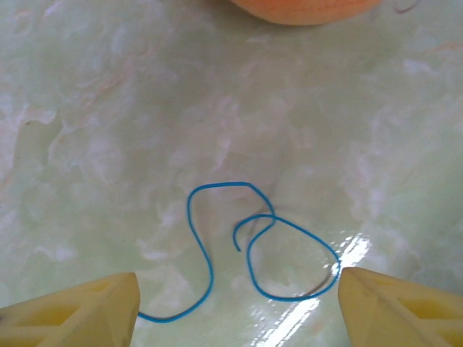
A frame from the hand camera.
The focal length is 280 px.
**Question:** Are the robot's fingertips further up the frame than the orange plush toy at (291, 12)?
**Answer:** no

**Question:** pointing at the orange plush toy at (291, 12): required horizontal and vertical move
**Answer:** 27 millimeters right, 86 millimeters up

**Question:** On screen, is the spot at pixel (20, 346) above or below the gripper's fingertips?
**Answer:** below

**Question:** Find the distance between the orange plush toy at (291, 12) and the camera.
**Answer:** 136 millimeters

